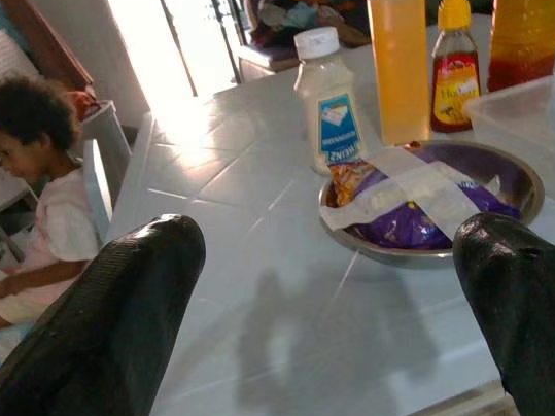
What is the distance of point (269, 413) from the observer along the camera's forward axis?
0.23 metres

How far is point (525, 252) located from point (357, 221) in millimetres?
231

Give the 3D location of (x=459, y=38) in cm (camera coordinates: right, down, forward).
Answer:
(18.6, -17.2, 41.7)

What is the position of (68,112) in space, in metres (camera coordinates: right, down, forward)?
(-0.486, -0.221, 1.005)

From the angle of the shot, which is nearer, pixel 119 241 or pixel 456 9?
pixel 119 241

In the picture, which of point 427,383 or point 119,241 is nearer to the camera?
point 119,241

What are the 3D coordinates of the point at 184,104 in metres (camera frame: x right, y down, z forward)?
(-0.186, -0.209, 0.862)

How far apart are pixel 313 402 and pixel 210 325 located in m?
0.10

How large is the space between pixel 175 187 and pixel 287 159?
0.14 metres

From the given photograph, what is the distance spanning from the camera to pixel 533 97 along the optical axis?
392 millimetres

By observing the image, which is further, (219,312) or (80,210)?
(80,210)

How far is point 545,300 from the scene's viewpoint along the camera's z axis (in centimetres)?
6.3

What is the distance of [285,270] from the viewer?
32.8cm

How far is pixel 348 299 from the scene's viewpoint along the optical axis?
285mm

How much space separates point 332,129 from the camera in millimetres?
408

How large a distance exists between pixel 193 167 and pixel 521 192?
15.66 inches

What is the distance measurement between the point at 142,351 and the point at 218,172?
0.46m

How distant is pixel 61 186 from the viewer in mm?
971

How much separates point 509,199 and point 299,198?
7.44 inches

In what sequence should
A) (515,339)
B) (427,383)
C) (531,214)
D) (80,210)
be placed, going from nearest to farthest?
1. (515,339)
2. (427,383)
3. (531,214)
4. (80,210)

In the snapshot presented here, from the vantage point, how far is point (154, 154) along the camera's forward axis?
64.6 cm

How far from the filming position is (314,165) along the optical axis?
1.433ft

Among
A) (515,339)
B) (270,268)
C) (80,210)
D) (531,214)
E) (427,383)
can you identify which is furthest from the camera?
(80,210)
